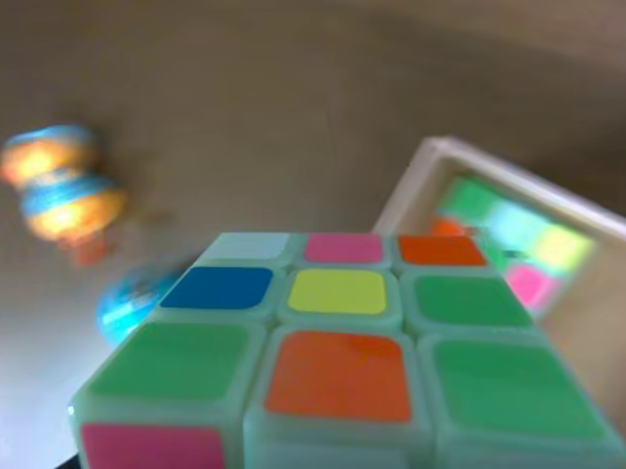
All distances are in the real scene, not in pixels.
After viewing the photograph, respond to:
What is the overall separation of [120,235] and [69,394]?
0.537 feet

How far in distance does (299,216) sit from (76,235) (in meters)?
0.210

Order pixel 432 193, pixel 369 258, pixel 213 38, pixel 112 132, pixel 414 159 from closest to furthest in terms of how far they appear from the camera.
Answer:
1. pixel 369 258
2. pixel 432 193
3. pixel 414 159
4. pixel 213 38
5. pixel 112 132

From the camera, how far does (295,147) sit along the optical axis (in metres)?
0.298

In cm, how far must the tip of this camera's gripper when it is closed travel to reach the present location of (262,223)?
22.1

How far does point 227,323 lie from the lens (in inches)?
2.79

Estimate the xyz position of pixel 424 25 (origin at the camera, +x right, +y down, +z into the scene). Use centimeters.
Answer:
(6.9, -12.9, 25.8)

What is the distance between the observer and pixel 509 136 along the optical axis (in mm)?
231

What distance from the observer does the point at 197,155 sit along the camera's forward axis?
0.342 meters

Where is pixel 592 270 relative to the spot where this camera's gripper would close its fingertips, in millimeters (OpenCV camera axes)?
(138, -17, 112)

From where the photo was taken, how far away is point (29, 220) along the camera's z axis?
45.2cm

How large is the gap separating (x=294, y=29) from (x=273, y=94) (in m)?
0.048

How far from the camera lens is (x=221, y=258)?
0.305 feet

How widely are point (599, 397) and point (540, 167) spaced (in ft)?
0.393

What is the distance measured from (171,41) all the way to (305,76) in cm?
14.5

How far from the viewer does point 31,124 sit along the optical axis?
460mm

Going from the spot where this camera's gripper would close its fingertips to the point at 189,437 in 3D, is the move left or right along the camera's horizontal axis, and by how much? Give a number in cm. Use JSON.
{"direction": "left", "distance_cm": 1.8}

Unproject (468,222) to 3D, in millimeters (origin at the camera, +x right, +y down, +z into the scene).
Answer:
(68, -5, 183)

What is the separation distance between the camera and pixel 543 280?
168 mm

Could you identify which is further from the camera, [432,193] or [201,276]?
[432,193]

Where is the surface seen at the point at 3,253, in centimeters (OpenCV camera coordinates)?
(-34.3, 2.1, 47.2)

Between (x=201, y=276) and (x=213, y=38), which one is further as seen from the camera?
(x=213, y=38)

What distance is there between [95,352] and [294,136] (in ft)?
0.890

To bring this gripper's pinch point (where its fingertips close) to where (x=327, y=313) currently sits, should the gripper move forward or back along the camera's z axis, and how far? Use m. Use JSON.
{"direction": "back", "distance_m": 0.022}

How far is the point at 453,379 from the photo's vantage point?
5.8 centimetres

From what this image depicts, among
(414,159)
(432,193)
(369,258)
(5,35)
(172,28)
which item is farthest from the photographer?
(5,35)

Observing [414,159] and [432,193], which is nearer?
[432,193]
